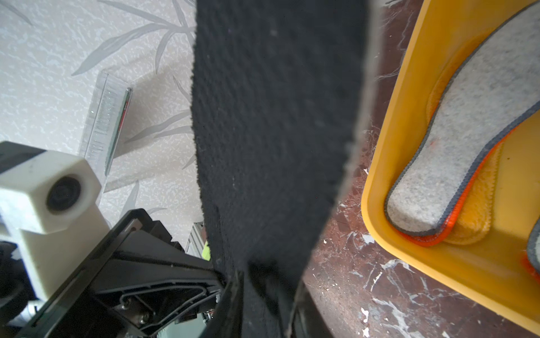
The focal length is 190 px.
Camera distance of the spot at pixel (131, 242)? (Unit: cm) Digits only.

14

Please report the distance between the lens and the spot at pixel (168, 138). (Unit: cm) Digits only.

67

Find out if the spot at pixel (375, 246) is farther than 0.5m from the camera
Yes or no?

No

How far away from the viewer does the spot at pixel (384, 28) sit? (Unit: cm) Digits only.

34

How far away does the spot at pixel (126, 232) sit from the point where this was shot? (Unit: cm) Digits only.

15

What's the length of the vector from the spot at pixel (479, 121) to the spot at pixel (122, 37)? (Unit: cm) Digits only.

77

